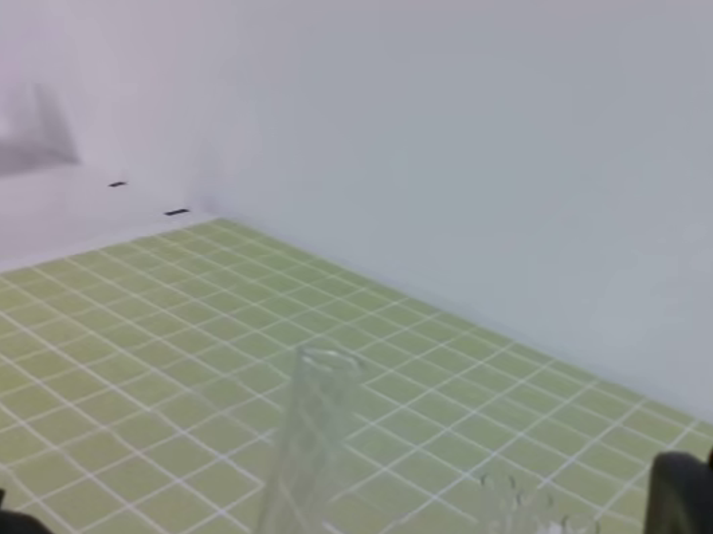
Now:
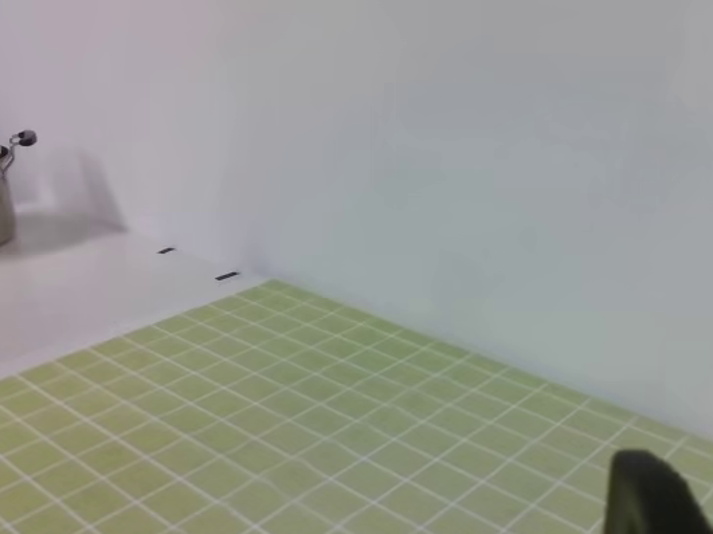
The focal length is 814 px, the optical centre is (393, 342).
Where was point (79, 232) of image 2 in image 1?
[31, 161]
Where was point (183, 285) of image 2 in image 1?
[131, 216]
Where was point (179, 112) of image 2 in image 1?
[137, 44]
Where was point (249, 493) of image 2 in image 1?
[178, 402]
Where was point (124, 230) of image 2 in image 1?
[76, 161]
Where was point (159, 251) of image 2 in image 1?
[109, 184]
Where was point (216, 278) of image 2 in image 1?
[165, 213]
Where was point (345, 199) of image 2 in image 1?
[296, 140]
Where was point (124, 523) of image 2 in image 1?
[53, 421]
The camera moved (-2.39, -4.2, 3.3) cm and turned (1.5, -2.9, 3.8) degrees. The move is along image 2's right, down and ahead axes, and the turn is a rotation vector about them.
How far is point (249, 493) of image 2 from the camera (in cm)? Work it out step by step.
Same point in image 1: (178, 402)
Lens distortion: small
Without the rotation = (178, 402) rotated by (-1.5, 2.9, -3.8) degrees = (226, 435)
Parallax in y = 435 - 493 = -58 px
Pixels from centre = 435 - 342 = 93 px
Depth = (focal length * move down - pixels from centre * move ahead) / parallax = (814 * (-4.2) - 93 * 3.3) / (-58) = (-3418.8 - 306.9) / (-58) = -3725.7 / (-58) = 64.2 cm
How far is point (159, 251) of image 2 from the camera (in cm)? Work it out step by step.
Same point in image 1: (109, 184)
Lens distortion: small
Without the rotation = (109, 184) rotated by (-1.5, 2.9, -3.8) degrees = (147, 226)
Parallax in y = 226 - 251 = -25 px
Pixels from centre = 226 - 342 = -116 px
Depth = (focal length * move down - pixels from centre * move ahead) / parallax = (814 * (-4.2) - (-116) * 3.3) / (-25) = (-3418.8 - (-382.8)) / (-25) = -3036 / (-25) = 121.4 cm
